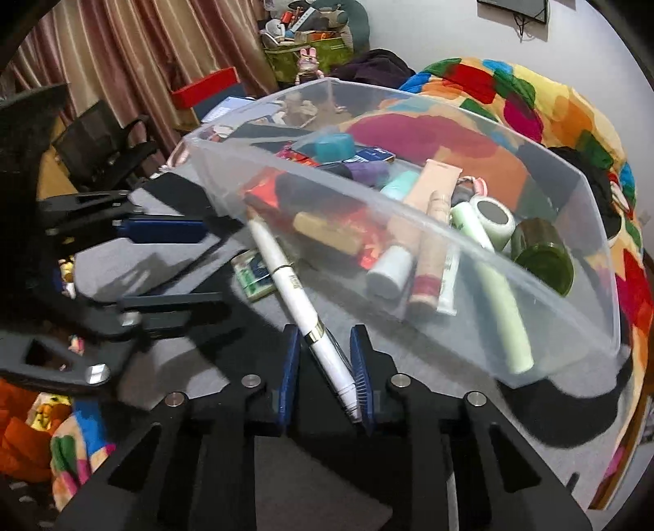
**Nearer to camera: the point at (423,248), or the point at (207,344)?**
The point at (423,248).

**Could you estimate how far the point at (498,188) is from the camera in centimetres?**
Approx. 17.3 centimeters.

**I want to know how far the point at (456,414) is from the camera. Report lengths in centimetres.**
Approx. 6.3 centimeters.

**Judging from the image, how far is the point at (423,248) from the point at (166,290) in centimetres?**
Approx. 16.6 centimeters.

**Which is nearer in depth, the point at (320,204) or the point at (166,290)?**
The point at (320,204).

